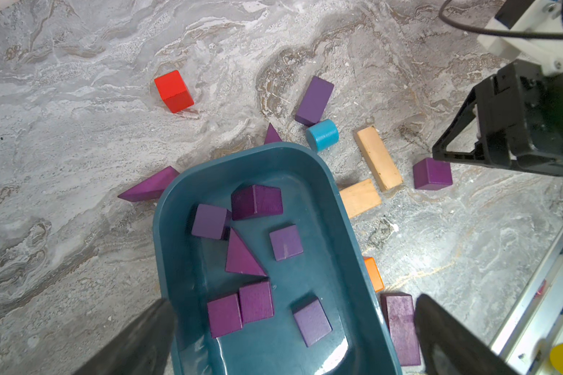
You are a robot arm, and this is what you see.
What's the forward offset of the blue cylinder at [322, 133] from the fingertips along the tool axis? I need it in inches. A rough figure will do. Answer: Around 8 in.
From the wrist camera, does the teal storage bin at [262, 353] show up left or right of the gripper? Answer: Left.
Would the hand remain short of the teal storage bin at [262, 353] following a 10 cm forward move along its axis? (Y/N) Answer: N.
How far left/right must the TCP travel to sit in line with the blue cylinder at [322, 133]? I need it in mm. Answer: Right by 33 mm.
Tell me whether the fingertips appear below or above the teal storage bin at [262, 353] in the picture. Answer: Above.
